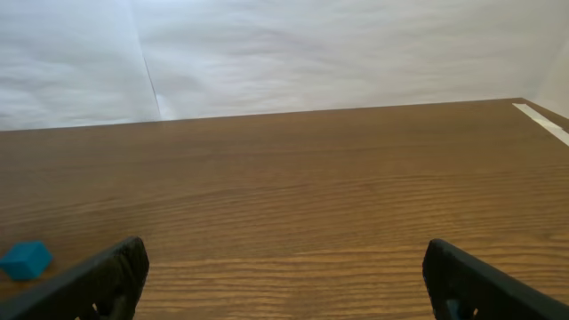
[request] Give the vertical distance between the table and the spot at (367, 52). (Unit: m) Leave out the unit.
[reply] 0.117
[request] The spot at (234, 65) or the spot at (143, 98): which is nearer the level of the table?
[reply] spot at (143, 98)
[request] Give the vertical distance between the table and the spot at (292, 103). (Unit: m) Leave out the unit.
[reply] 0.020
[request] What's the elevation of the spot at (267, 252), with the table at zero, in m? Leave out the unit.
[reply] 0.000
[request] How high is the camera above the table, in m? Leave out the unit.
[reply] 0.253
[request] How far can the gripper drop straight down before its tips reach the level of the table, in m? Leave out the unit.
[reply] 0.173
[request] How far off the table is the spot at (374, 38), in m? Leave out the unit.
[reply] 0.142
